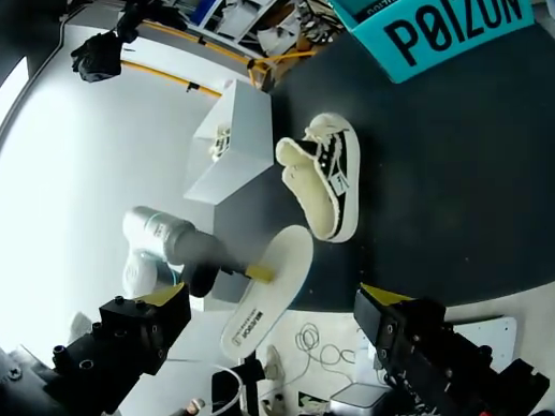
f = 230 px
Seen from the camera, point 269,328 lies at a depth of 29.9 cm.
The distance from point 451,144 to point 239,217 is 60.4 cm.
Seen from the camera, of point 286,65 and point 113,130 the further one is point 286,65.
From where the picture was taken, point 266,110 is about 67.5 cm away.
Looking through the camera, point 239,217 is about 70.9 cm away.
